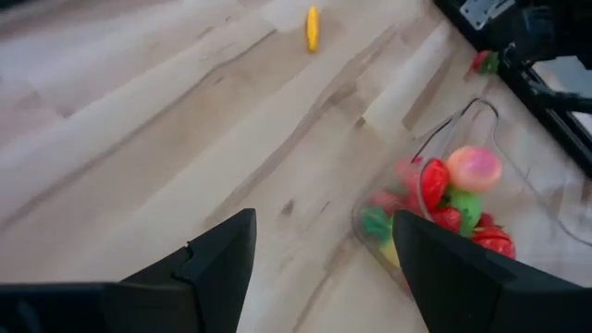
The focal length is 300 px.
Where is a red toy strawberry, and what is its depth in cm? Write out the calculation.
Position in the image: (447, 215)
Opposite edges: (432, 211), (460, 222)
Apparent span = √((460 − 432)² + (222 − 211)²) = 30 px
Actual span ≈ 2.9 cm
Depth = focal length × actual span ÷ apparent span = 300 × 2.9 ÷ 30 = 29.0 cm
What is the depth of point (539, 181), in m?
0.486
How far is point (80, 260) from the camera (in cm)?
20.9
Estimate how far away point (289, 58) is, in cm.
34.5
